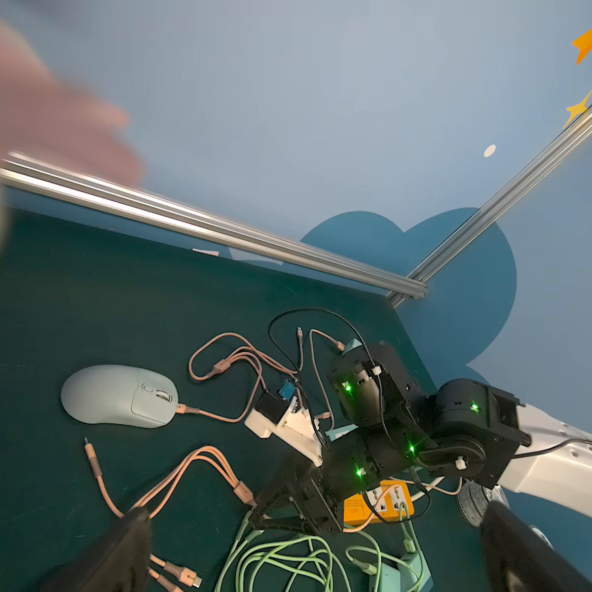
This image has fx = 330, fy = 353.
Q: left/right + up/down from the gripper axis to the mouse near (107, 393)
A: 0.208 metres to the left, then 0.121 metres down
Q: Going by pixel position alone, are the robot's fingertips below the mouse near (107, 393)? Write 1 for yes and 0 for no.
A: 1
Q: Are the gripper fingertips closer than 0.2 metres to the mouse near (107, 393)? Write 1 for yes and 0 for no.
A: 0
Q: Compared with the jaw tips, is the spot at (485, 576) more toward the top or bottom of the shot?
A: bottom
